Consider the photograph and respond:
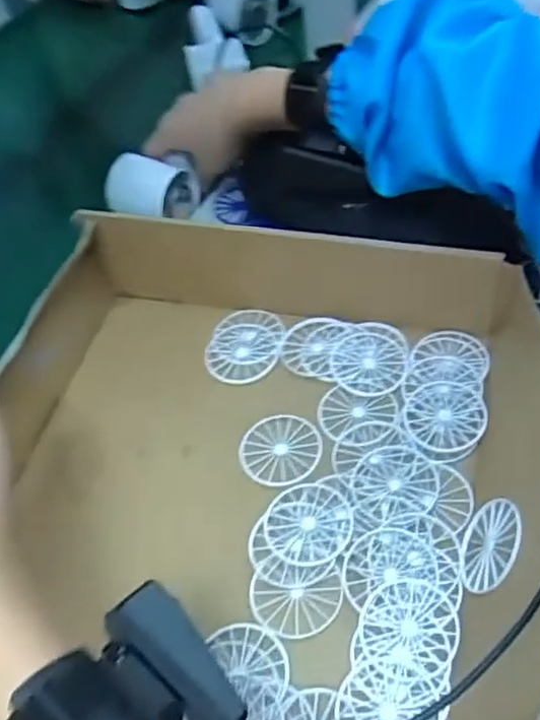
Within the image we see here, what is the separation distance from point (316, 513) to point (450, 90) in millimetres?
247

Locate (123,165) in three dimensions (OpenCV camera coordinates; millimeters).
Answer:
(-118, -158, 581)

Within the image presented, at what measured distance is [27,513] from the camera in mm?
403

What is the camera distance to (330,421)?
16.88 inches

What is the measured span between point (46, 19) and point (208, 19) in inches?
9.19

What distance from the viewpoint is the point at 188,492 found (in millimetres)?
430

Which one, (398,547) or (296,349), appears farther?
(296,349)

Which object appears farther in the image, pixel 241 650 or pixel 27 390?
pixel 27 390

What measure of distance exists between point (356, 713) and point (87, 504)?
0.202 meters

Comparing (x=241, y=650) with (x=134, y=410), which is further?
(x=134, y=410)

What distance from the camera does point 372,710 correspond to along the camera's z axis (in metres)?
0.313

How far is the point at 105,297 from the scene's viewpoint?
517 millimetres

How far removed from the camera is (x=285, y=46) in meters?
0.840

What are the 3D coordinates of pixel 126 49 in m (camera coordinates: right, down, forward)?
(-0.179, -0.393, 0.913)

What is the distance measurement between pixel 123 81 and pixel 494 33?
2.188ft

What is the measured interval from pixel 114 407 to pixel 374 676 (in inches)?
10.12

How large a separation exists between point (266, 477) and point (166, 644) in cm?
15.1

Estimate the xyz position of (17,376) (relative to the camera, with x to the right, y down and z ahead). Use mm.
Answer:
(-157, 12, 439)

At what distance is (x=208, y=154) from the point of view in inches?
21.58

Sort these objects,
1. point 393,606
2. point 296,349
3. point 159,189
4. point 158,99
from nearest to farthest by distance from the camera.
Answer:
point 393,606, point 296,349, point 159,189, point 158,99

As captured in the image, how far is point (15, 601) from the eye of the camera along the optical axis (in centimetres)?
25.9

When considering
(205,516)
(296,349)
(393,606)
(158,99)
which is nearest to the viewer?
(393,606)

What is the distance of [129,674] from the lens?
10.08 inches
